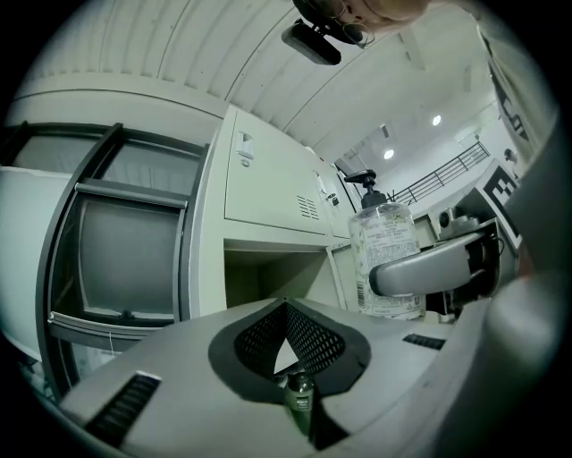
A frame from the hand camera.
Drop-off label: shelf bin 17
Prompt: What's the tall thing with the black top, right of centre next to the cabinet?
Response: It's a clear pump bottle with a printed label.

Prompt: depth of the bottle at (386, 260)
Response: 9.8 cm

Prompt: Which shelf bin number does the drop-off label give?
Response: Bin 17

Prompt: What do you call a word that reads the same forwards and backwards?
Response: A palindrome

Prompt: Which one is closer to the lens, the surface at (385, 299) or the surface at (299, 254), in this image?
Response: The surface at (385, 299)

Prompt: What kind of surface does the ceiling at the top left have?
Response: Ridged, with parallel lines

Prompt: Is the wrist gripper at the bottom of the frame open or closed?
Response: Can't tell for sure from this view.

